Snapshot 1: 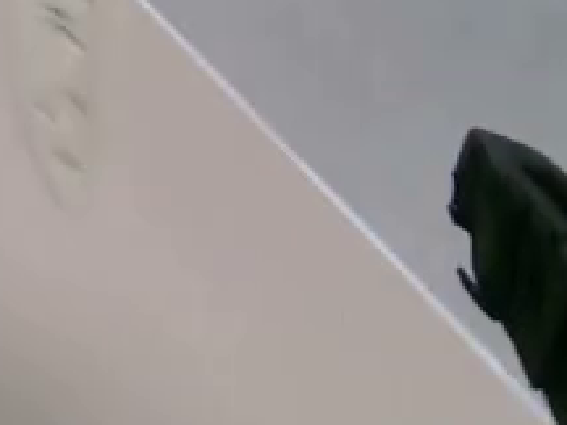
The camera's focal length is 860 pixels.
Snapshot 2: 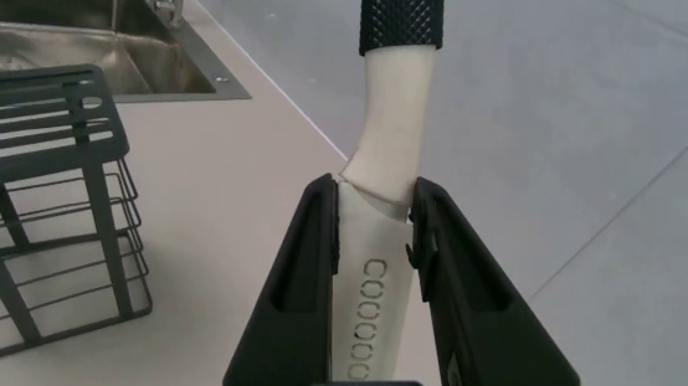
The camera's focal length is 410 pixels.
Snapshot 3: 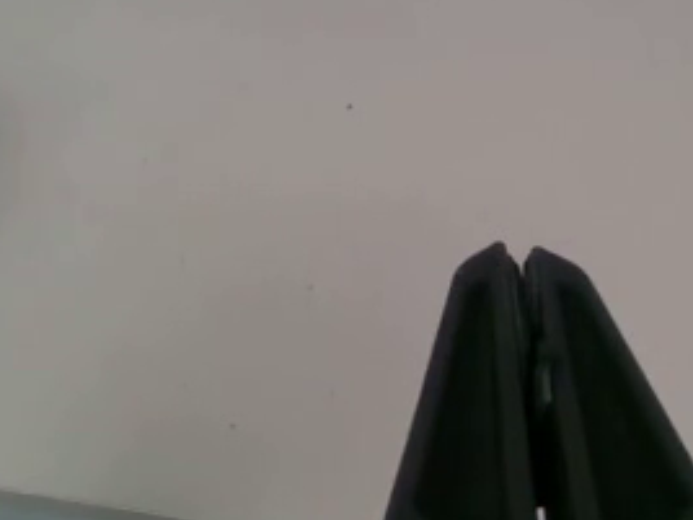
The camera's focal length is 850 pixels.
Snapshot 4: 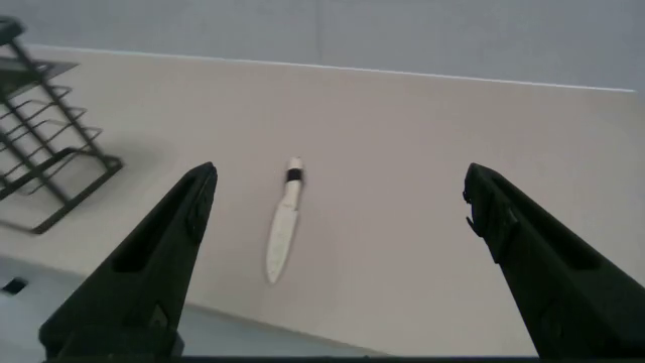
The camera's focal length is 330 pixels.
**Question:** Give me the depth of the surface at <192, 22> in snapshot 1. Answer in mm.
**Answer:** 676

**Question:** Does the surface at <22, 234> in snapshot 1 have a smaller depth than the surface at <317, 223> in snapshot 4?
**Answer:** no

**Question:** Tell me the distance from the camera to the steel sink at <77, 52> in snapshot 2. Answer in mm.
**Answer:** 927

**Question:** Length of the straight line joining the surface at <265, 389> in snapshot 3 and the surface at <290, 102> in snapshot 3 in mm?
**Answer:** 186

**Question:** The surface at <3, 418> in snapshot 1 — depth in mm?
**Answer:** 410

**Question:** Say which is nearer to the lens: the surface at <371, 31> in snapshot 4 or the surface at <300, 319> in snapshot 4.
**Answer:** surface at <300, 319> in snapshot 4

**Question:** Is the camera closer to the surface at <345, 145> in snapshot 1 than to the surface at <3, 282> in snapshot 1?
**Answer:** no

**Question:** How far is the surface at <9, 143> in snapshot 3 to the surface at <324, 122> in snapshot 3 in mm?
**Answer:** 182

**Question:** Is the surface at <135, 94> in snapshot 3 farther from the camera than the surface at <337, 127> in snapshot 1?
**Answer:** no

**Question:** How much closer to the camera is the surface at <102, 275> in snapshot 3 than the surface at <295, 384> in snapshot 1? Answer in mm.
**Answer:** 73

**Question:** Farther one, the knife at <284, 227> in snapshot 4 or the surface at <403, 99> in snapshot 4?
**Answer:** surface at <403, 99> in snapshot 4

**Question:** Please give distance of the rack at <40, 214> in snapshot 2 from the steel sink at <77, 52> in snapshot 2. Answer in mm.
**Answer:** 630

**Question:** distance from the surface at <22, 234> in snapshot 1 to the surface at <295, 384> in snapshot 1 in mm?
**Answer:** 177

